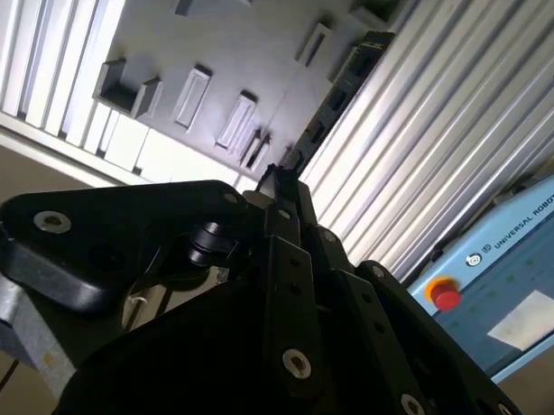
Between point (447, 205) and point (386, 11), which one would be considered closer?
point (386, 11)

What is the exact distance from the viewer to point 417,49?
0.326m

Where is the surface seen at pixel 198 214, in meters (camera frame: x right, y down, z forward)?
(-0.021, 0.002, 0.095)

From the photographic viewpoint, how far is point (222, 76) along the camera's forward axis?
32.7 centimetres

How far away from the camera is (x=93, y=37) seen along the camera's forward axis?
1.041 ft

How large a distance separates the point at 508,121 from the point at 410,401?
0.379 m

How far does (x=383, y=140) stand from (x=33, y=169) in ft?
1.210

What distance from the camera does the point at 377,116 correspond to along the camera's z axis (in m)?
0.353

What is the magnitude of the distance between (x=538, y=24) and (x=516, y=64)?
0.111 feet

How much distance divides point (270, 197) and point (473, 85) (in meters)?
0.303

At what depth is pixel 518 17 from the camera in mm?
315

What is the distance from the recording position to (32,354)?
66mm

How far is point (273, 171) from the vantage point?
0.521ft

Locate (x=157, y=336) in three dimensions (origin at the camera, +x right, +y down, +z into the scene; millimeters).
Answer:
(-22, 24, 66)

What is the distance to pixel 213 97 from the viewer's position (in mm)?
335

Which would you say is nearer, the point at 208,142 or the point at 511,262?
the point at 208,142

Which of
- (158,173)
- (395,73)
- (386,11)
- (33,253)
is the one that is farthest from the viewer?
(158,173)
